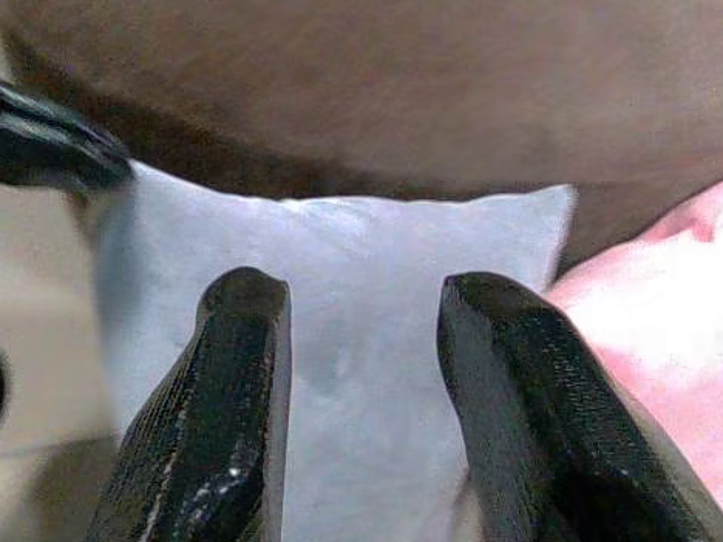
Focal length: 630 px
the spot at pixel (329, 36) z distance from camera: 36.1 cm
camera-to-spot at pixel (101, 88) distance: 38.4 cm
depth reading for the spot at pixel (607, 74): 37.9 cm
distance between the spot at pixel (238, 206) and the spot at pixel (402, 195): 10.7 cm
